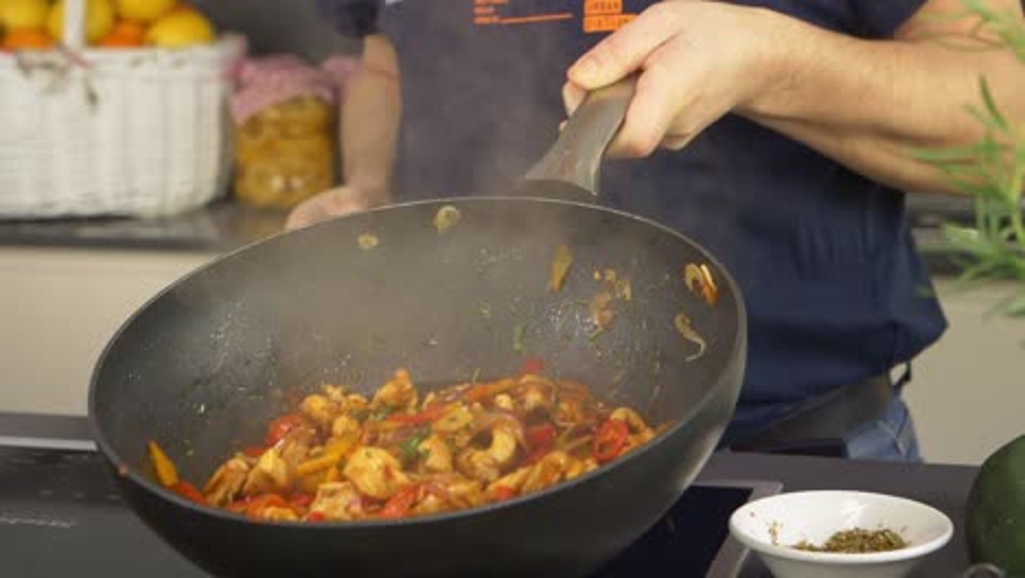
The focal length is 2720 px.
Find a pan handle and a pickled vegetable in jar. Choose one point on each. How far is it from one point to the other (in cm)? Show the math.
Pan handle: pixel (585, 139), depth ≈ 132.6 cm
Pickled vegetable in jar: pixel (283, 132), depth ≈ 231.0 cm
Difference across the image ≈ 23.8 cm
Depth difference = 231.0 - 132.6 = 98.4 cm
Total distance = sqrt(difference across the image^2 + depth difference^2) = sqrt(23.8^2 + 98.4^2) = 101.2 cm
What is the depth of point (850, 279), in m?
1.61
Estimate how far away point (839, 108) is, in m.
1.53
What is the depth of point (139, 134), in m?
2.27
